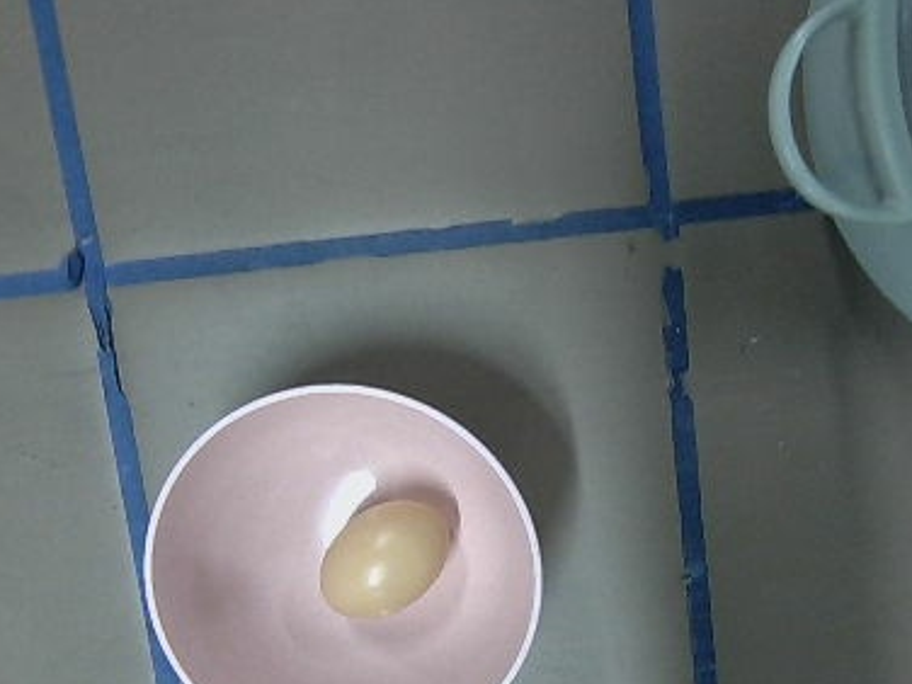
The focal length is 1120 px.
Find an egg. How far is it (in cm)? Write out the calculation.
Pixel: (384, 559)
Opposite edges: (323, 559), (445, 559)
Apparent size = 445 - 323 = 122 px
Real size ~ 4.9 cm
Distance from the camera = focal length * real size / apparent size = 1120 * 4.9 / 122 = 45.0 cm
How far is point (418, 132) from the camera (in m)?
0.458
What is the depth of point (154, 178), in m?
0.460
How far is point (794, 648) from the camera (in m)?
0.503
